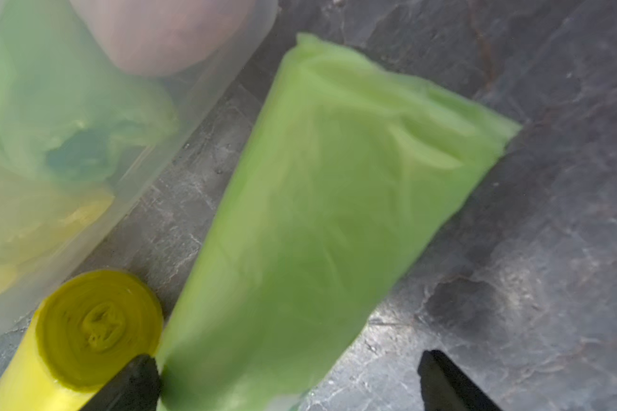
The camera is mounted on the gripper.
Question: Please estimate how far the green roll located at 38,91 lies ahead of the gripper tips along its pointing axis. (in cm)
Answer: About 2.2cm.

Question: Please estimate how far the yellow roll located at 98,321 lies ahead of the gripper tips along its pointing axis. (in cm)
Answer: About 3.2cm.

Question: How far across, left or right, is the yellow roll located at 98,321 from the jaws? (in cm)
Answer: Something like 7.7cm to the left.

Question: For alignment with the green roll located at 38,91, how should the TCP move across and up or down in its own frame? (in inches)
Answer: You'd move 2.6in to the left and 2.9in up.

